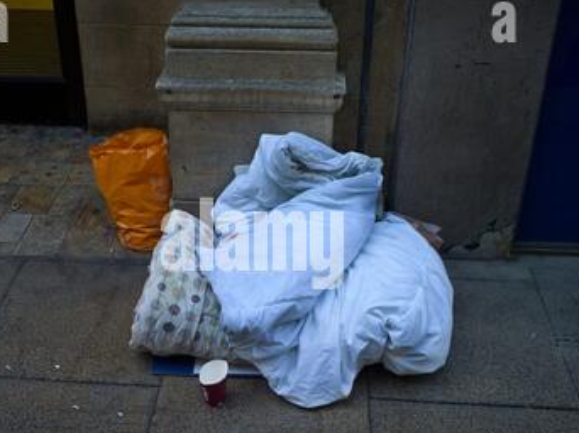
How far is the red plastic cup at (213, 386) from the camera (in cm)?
357.4
